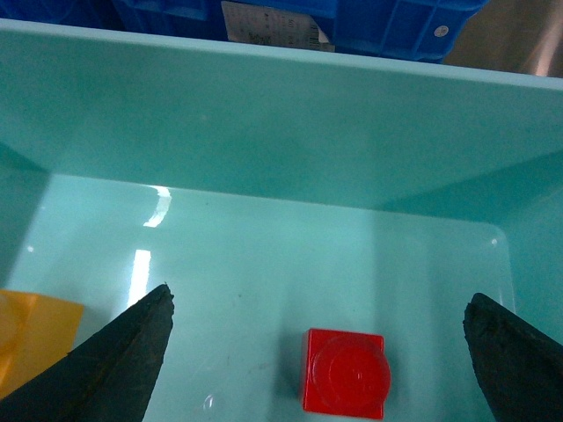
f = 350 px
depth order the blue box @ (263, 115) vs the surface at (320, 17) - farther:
surface at (320, 17)
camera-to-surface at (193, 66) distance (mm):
121
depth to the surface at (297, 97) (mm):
129
